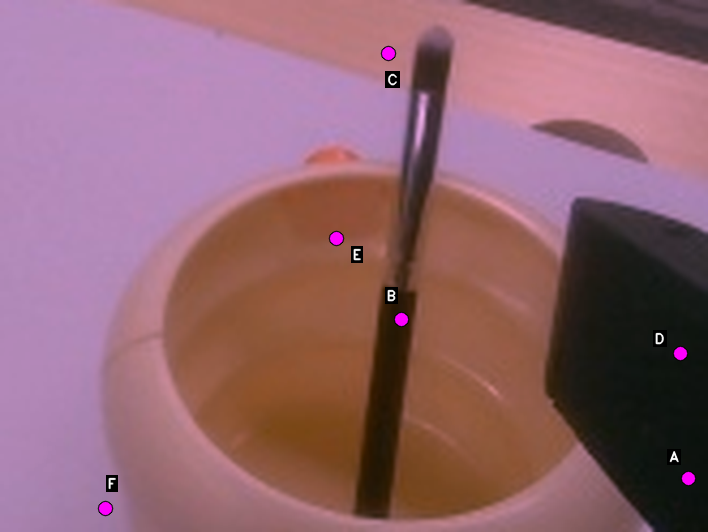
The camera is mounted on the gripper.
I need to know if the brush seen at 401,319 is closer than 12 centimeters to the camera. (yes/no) No
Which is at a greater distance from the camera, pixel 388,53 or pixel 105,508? Pixel 388,53
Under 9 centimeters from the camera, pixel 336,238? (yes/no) No
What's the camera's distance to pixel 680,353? About 8.9 centimeters
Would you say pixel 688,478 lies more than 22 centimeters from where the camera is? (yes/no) No
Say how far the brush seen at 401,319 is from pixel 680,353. About 12.8 centimeters
